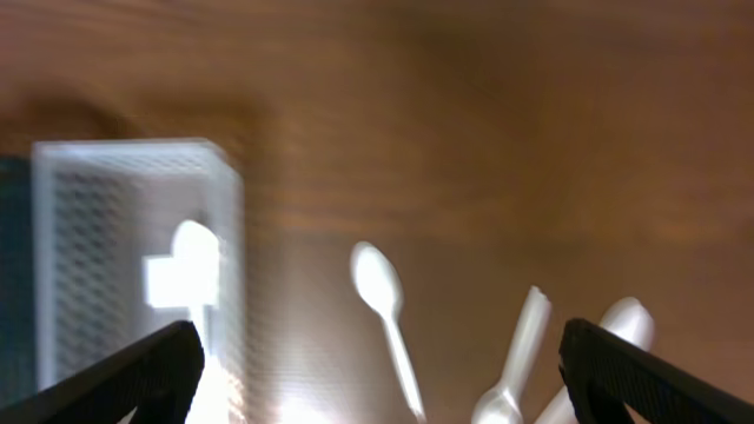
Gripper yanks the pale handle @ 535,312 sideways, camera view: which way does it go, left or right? Left.
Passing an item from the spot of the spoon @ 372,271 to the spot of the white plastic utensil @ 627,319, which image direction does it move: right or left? Right.
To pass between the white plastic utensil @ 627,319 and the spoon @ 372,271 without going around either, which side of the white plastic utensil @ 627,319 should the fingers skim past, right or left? Left.
